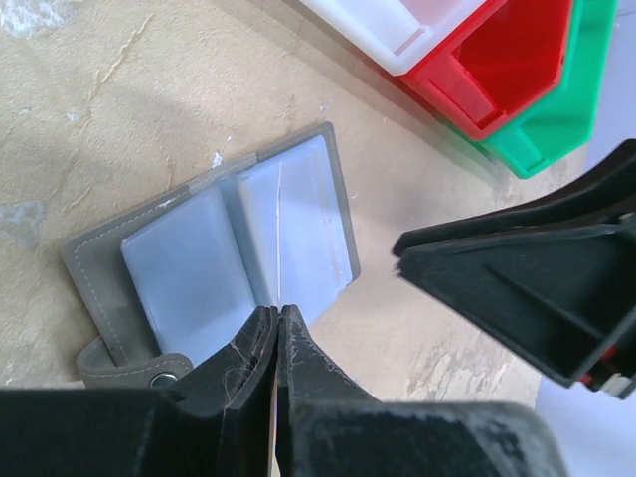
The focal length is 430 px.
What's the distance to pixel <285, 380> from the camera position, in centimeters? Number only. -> 8.1
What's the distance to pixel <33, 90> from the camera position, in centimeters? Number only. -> 14.1
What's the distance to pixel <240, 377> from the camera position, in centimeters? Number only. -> 8.2
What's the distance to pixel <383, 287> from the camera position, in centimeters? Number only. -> 31.9
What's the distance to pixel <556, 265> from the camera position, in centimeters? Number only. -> 17.2
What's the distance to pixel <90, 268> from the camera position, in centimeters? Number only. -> 16.2
